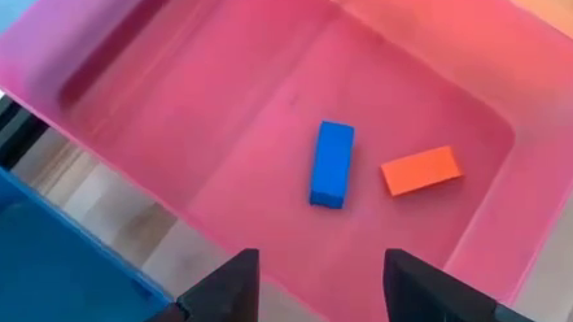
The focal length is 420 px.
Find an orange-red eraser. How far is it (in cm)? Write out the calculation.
Pixel: (419, 169)
Edges: (386, 181), (455, 159)
Apparent size = √((455 - 386)² + (181 - 159)²) = 72 px
Physical size ≈ 4.5 cm
Distance = focal length × physical size / apparent size = 420 × 4.5 / 72 = 26.2 cm
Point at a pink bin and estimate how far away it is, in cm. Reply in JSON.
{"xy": [547, 181], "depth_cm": 21.5}
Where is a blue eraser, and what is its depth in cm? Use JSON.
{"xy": [331, 164], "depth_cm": 24.5}
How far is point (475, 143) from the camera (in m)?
0.266
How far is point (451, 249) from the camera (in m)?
0.251
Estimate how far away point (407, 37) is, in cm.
27.1
